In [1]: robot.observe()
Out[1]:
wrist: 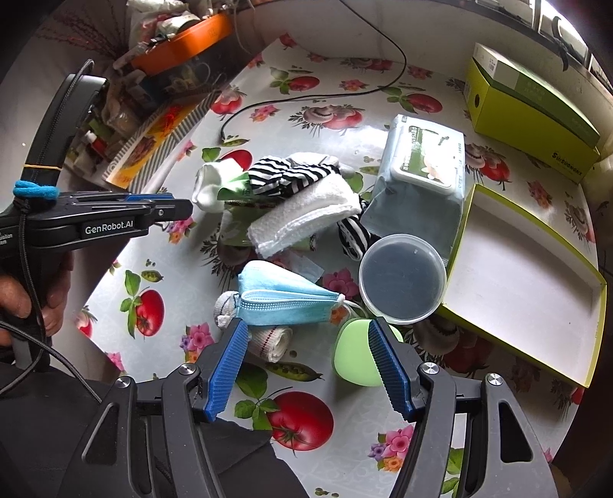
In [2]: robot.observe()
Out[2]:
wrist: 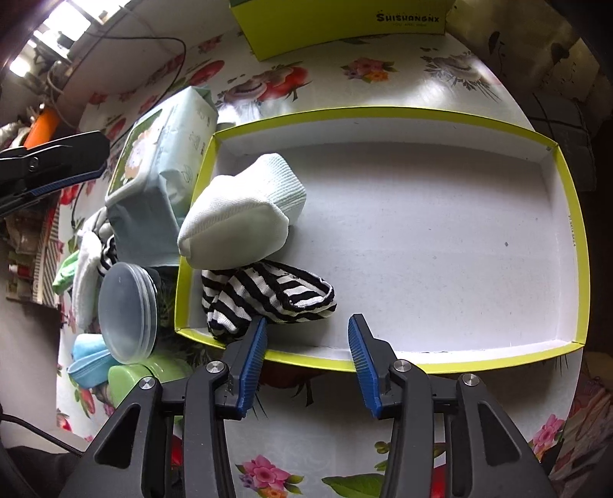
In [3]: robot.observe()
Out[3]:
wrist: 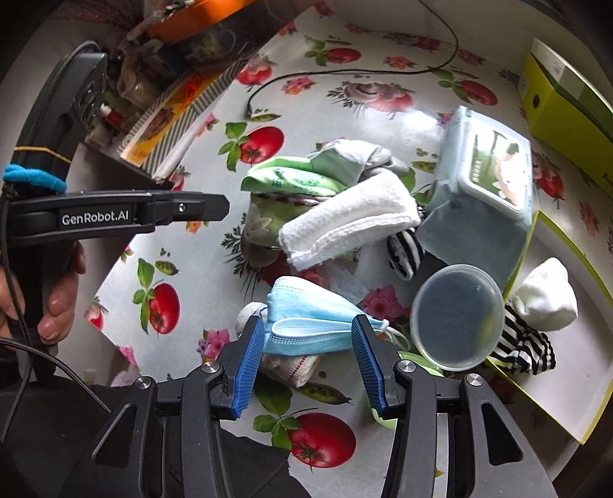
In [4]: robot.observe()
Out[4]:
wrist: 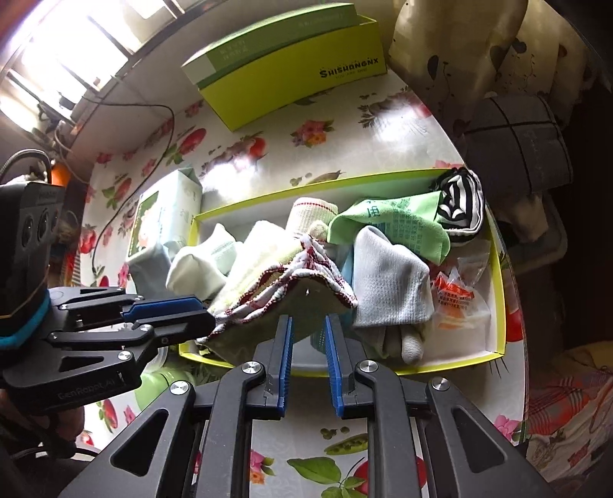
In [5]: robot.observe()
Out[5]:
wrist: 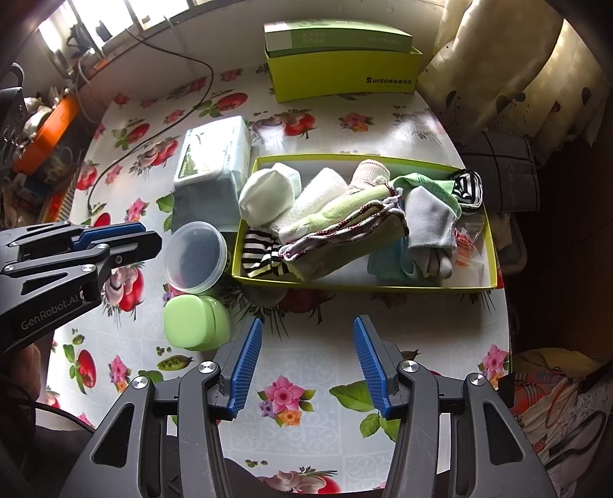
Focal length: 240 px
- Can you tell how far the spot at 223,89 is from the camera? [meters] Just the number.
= 0.400
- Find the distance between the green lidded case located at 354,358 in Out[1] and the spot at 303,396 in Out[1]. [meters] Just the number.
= 0.090
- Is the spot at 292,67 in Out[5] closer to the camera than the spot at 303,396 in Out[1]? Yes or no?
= no
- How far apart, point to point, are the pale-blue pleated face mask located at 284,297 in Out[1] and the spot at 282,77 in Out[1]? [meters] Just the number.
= 0.485
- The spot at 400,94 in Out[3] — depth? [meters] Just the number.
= 0.251
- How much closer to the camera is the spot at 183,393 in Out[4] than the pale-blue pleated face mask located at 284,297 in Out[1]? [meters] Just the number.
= 0.126
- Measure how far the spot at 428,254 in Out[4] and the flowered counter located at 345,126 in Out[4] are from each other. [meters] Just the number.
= 0.196
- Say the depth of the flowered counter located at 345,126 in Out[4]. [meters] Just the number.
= 0.255
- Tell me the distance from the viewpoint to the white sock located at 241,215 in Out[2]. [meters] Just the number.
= 0.103
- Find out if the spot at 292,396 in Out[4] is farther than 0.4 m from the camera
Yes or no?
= no
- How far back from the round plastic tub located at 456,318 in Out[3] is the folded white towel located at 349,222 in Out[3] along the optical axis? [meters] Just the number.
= 0.036
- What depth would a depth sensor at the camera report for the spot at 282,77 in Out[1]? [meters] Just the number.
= 0.403
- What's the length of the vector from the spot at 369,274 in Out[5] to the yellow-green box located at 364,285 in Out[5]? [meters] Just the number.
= 0.021
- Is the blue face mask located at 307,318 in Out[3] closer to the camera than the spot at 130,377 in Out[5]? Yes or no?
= yes
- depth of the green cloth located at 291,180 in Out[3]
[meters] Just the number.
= 0.188
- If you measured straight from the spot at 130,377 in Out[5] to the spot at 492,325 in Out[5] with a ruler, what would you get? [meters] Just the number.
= 0.474
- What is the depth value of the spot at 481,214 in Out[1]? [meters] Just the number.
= 0.224
